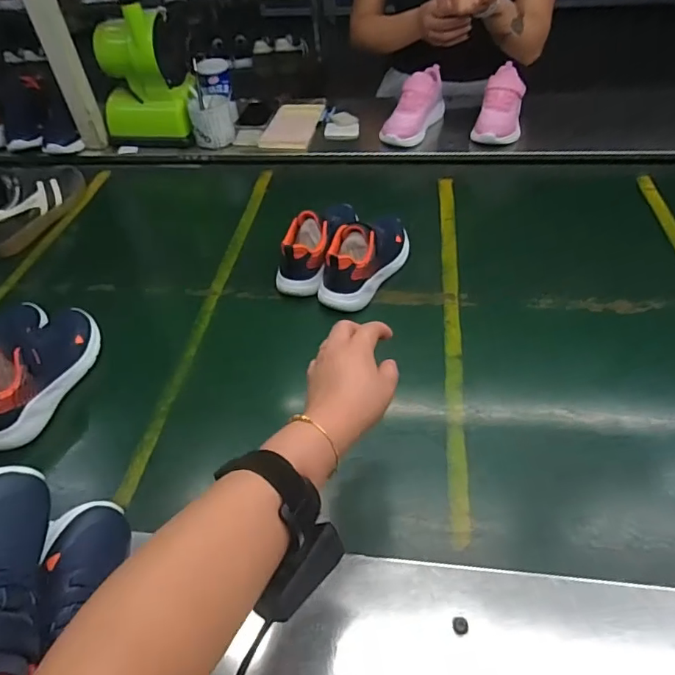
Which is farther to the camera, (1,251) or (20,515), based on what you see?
(1,251)

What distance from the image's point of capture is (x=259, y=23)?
1655 millimetres

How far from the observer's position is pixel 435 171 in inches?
42.37

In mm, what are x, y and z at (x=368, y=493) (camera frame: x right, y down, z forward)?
(41, 209, 677)

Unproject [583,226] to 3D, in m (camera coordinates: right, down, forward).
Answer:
(0.431, -0.194, 0.883)

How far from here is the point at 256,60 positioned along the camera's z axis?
5.639ft

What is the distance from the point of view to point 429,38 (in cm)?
97.2

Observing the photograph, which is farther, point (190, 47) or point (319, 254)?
point (190, 47)

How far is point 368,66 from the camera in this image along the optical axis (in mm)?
1734

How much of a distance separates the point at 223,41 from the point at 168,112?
0.862 m

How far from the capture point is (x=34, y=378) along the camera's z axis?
59.3 cm

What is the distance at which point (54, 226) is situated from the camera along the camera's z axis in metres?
0.918

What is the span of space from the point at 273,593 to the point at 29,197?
2.801ft

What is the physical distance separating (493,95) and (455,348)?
1.872 feet

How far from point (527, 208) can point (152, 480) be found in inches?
31.78

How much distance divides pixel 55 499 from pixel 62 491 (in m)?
0.011

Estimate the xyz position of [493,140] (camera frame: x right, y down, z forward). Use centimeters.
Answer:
(28.4, -36.0, 92.0)

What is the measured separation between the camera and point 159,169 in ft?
3.479

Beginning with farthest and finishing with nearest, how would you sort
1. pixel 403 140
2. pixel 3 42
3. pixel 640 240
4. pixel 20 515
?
pixel 3 42 > pixel 403 140 > pixel 640 240 > pixel 20 515

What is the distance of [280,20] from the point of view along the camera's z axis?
1655mm

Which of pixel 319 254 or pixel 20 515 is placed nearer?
pixel 20 515

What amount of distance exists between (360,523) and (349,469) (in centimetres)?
7.2

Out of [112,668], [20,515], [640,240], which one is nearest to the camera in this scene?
[112,668]
